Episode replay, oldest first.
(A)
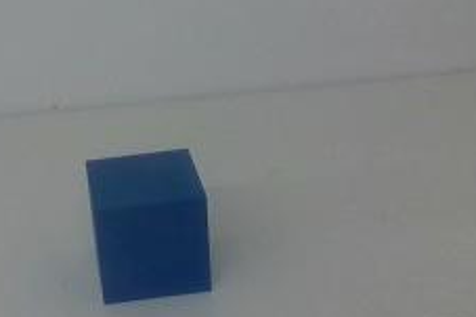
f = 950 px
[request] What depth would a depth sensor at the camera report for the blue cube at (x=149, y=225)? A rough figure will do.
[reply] approx. 42 cm
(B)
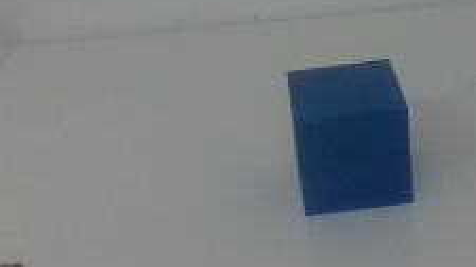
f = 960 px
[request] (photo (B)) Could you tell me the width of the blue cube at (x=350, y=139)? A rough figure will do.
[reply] approx. 5 cm
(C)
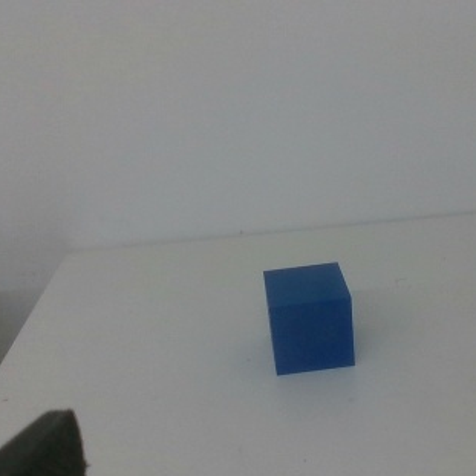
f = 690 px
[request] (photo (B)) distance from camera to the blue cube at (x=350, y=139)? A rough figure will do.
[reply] approx. 42 cm
